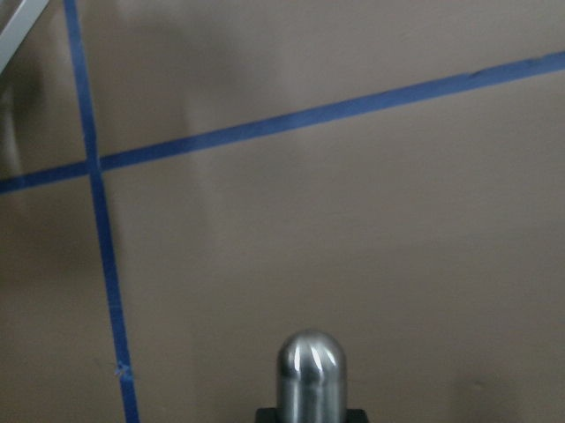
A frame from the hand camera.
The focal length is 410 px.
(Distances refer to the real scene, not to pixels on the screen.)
The estimated distance from the spot at pixel column 97, row 361 to the spot at pixel column 342, row 79 is 23 centimetres.
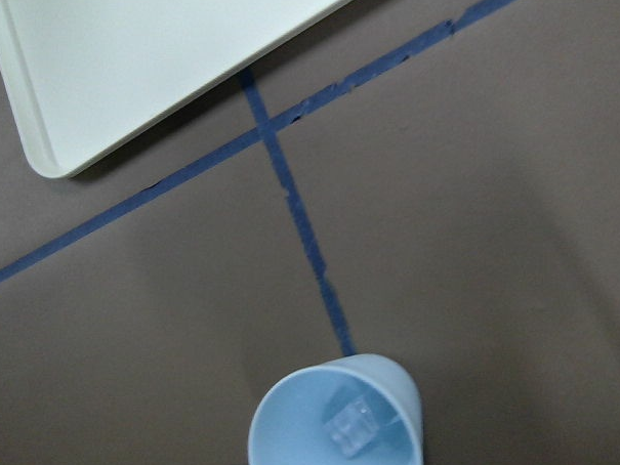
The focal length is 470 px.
The estimated distance from the spot at pixel column 552, row 35 to the spot at pixel column 284, row 56 is 16 centimetres.
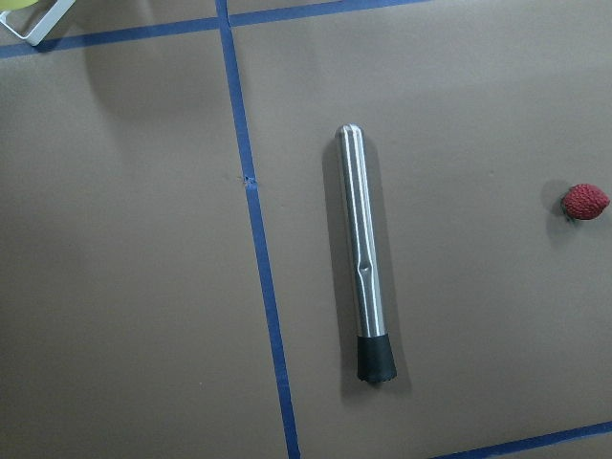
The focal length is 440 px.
The estimated distance from the spot at pixel column 607, row 404 to the spot at pixel column 145, row 70 is 49 centimetres.
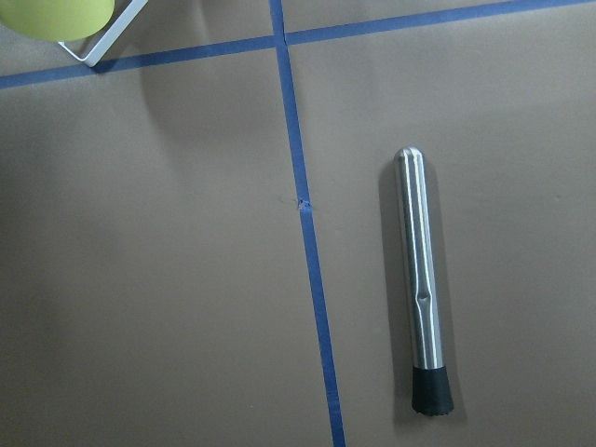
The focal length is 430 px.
The estimated distance from the spot at pixel column 315, row 14 to the spot at pixel column 211, row 49 is 9 centimetres.
